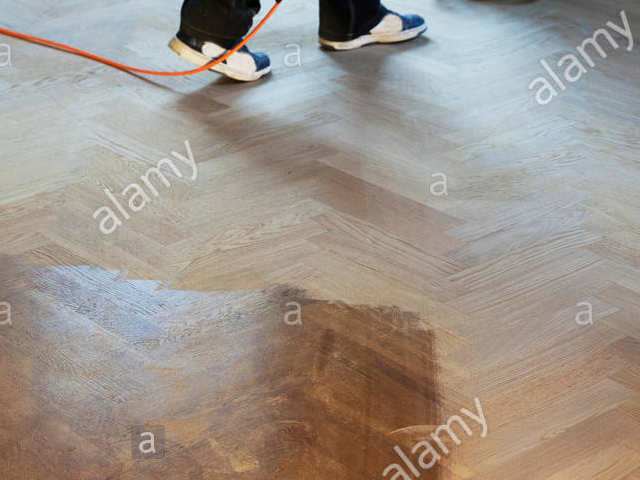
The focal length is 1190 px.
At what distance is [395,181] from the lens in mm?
2572

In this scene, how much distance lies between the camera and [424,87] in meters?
2.96

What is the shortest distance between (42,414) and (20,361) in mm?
149

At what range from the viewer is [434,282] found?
7.42 ft

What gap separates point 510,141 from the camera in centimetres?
272

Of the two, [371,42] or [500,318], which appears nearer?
[500,318]

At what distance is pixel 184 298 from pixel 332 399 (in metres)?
0.39

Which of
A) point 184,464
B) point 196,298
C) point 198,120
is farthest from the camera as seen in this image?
point 198,120

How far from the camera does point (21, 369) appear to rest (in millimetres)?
2034

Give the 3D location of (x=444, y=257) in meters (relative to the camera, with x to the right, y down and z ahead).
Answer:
(0.24, 0.03, 2.33)

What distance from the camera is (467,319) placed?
2164mm

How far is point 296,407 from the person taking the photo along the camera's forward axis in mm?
1965

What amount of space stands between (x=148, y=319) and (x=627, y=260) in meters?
0.93

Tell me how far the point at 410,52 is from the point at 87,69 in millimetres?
842

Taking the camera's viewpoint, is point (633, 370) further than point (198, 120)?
No

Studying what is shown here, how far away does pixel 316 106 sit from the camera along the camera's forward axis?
9.44ft

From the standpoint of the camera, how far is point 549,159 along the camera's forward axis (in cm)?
265

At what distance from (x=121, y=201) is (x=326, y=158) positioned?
47 centimetres

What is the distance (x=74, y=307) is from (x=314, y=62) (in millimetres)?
1170

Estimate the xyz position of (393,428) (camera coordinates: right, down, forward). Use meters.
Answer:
(0.12, 0.30, 1.92)

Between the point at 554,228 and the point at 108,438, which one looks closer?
the point at 108,438

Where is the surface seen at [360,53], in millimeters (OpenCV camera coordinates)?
(106, -489, 3130)

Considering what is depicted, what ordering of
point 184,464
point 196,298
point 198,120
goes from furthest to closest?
point 198,120 → point 196,298 → point 184,464
